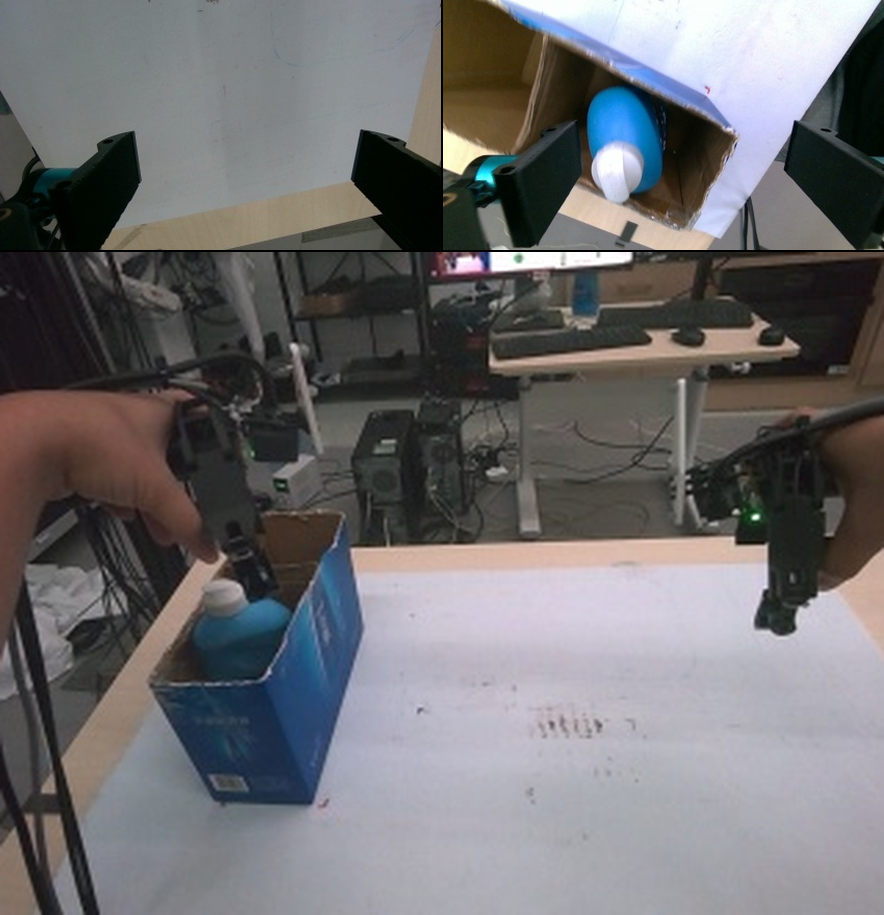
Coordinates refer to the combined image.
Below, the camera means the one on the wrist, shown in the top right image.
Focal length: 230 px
- Measure how far point [490, 112] and the bottle seen at [624, 137] are from each other. [mm] Answer in JSON.
- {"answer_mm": 150}
- Where along the depth axis is point [490, 112], counting from the camera? [mm] Answer in JSON.
- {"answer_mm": 210}
- What's the length of the vector from point [700, 20] to point [475, 13]? [mm] Answer in JSON.
- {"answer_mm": 247}
- What's the depth to the bottle seen at [624, 137]? [mm] Answer in JSON.
- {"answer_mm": 152}
- How far does the camera sit from point [700, 20]? [mm] Answer in JSON.
- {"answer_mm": 297}
- How far into the scene is point [536, 13], counting from the camera? [mm] Answer in JSON.
- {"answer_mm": 288}
